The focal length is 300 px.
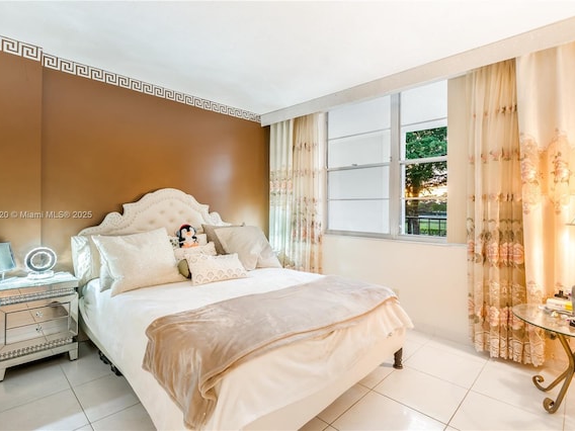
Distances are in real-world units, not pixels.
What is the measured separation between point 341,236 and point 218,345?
2.59 meters

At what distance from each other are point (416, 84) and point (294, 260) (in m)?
2.47

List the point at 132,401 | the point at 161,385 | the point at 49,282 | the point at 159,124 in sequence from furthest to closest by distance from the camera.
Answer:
the point at 159,124 → the point at 49,282 → the point at 132,401 → the point at 161,385

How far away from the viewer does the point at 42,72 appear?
2.53 metres

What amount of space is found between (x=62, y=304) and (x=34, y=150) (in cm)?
127

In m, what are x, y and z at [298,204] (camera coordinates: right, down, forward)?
(0.14, -0.14, 4.05)

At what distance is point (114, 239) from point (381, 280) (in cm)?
265

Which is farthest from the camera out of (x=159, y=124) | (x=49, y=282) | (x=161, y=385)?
(x=159, y=124)

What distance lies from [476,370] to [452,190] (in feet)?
5.06

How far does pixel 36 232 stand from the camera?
2516 mm

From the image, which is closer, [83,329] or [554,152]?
[554,152]

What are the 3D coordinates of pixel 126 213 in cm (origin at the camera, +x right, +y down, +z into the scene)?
(-160, -2, 299)

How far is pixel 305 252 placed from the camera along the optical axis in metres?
3.95

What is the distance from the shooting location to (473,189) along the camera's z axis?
2701mm

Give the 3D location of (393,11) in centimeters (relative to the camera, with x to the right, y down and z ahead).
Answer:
(70, -136, 202)

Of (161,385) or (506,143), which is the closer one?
(161,385)

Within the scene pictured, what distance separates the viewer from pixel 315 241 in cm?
388

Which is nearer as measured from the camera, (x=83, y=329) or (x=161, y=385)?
(x=161, y=385)

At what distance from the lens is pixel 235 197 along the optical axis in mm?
4087

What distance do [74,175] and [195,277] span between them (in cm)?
150

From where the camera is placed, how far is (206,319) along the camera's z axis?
1643 millimetres

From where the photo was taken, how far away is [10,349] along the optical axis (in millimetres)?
2142

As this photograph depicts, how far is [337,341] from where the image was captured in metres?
1.70
